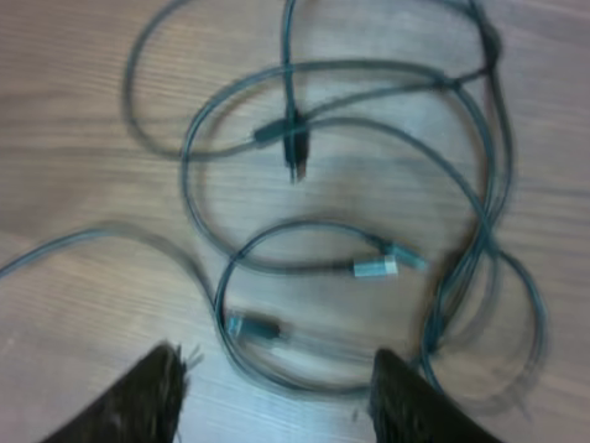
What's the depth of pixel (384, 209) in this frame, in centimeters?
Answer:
27.0 centimeters
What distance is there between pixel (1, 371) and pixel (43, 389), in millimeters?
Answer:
40 millimeters
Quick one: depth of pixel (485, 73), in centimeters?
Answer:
24.9 centimeters
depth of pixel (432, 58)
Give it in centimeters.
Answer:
25.1 centimeters
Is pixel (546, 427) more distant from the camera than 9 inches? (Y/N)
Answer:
Y
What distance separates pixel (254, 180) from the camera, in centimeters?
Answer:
27.6 centimeters
